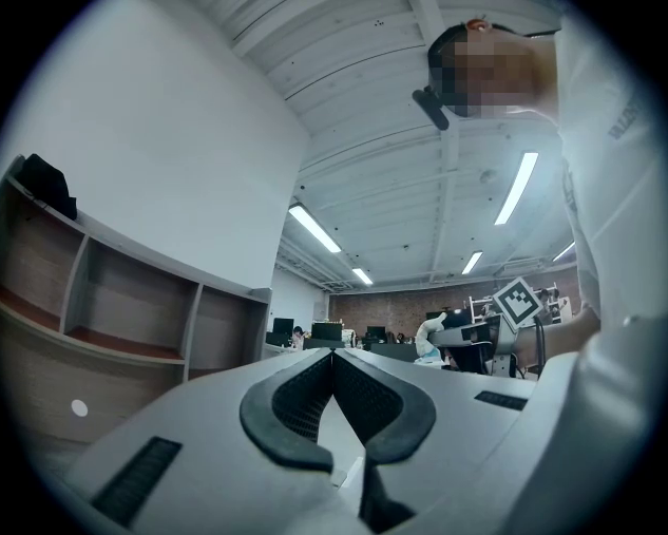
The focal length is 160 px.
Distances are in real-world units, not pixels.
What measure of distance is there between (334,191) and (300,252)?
170.9 centimetres

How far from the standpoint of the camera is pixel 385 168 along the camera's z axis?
163.0cm

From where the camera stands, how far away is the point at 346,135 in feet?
4.33

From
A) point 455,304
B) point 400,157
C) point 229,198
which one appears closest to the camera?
point 229,198

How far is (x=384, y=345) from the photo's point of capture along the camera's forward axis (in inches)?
79.91

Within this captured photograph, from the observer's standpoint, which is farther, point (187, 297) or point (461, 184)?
point (461, 184)

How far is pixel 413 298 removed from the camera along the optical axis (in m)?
4.53

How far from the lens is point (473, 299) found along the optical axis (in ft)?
12.51

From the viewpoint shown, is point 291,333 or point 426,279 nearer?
point 291,333

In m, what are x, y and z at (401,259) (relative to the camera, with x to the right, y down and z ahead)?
(1.651, -0.207, 3.718)

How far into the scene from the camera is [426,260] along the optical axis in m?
3.65

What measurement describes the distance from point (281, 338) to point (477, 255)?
4.23 meters

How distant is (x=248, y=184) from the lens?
657mm

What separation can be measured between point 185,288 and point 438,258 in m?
3.91

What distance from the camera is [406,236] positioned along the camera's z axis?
286.3cm

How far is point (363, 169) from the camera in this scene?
1.68m

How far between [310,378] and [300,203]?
1.86 m

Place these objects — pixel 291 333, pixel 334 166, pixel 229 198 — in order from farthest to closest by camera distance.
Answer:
pixel 291 333, pixel 334 166, pixel 229 198

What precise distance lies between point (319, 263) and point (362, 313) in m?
2.23

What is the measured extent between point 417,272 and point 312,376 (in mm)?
4704

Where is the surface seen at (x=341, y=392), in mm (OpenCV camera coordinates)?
(5, 83, 90)

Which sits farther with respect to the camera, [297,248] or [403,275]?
[403,275]

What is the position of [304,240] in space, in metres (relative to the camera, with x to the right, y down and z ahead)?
(-0.595, -0.555, 3.142)
